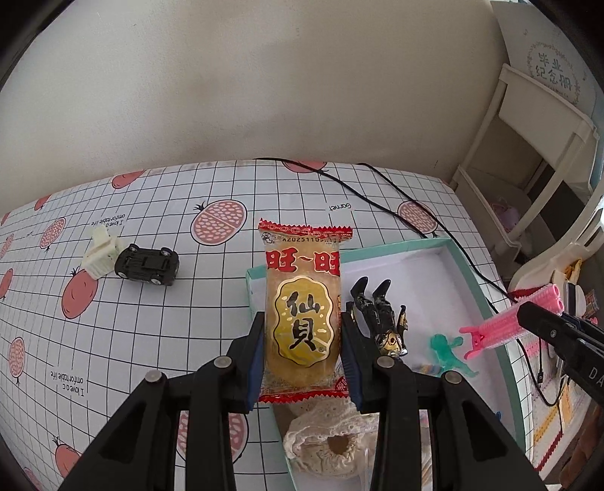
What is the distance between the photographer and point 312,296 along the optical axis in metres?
0.109

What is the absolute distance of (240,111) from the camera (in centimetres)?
31.6

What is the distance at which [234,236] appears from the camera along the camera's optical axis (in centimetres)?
24.0

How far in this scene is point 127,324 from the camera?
0.171 m

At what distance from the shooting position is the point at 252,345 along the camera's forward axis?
0.091 meters

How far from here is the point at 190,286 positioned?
0.203m

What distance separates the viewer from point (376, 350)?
8.6 cm

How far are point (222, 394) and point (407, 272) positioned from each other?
22.1 centimetres

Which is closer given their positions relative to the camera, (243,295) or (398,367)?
(398,367)

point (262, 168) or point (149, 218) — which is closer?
point (149, 218)

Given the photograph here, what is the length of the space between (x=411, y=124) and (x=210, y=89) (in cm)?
35.9

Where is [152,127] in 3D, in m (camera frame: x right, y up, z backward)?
(-0.265, 0.237, -0.300)

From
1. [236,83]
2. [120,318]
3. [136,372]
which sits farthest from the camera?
[236,83]

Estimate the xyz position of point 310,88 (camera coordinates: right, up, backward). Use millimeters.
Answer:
(14, 271, -295)

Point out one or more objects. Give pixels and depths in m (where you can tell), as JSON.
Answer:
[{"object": "pink roller clip", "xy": [510, 325]}, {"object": "teal box", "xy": [400, 247], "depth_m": 0.222}, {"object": "black toy car", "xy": [147, 264], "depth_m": 0.180}]

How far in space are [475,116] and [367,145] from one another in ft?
0.839

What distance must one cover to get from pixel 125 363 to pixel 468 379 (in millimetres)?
332

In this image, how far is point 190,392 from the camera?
0.216ft
